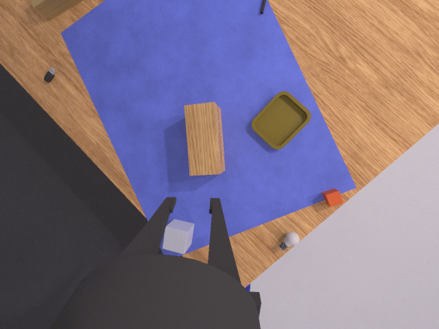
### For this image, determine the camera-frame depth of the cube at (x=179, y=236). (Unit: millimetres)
The cube at (x=179, y=236) sits about 405 millimetres away.

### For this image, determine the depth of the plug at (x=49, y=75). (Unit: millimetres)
The plug at (x=49, y=75) sits about 474 millimetres away.

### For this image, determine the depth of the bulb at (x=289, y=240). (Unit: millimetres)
The bulb at (x=289, y=240) sits about 390 millimetres away.

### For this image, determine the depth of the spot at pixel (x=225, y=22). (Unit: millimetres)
The spot at pixel (x=225, y=22) sits about 403 millimetres away.

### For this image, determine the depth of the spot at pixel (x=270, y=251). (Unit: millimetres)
The spot at pixel (x=270, y=251) sits about 422 millimetres away.

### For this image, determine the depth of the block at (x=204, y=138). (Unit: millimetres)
The block at (x=204, y=138) sits about 363 millimetres away.

